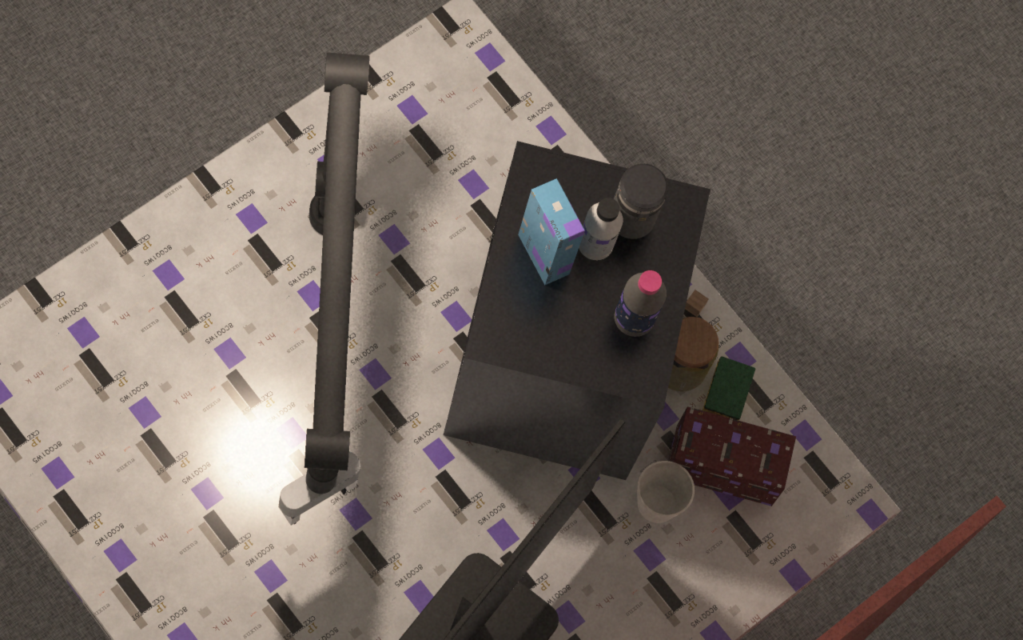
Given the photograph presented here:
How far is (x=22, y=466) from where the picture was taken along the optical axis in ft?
12.339

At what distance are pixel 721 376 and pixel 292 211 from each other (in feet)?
2.306

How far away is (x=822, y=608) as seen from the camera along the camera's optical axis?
4.446 metres

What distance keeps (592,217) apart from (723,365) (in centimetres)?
51.1

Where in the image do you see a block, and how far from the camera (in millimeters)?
[696, 302], 3931 millimeters

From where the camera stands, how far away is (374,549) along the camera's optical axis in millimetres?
3775

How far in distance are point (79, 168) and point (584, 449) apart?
128.3 centimetres

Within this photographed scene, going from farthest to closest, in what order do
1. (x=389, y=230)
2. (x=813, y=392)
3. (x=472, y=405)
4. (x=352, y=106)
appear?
(x=813, y=392)
(x=389, y=230)
(x=472, y=405)
(x=352, y=106)

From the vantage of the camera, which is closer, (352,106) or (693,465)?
(352,106)

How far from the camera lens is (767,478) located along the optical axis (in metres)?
3.774

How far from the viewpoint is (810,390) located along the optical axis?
457.8 cm

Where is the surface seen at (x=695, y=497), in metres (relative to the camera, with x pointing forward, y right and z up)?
(3.854, 0.277, -0.266)

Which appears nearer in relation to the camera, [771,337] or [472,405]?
[472,405]

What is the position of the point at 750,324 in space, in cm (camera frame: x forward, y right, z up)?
(460.9, 43.0, -0.8)

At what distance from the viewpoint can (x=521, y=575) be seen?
3646 millimetres

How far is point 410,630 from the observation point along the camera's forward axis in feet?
12.234

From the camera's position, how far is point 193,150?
4.609m

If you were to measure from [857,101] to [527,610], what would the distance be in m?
1.459
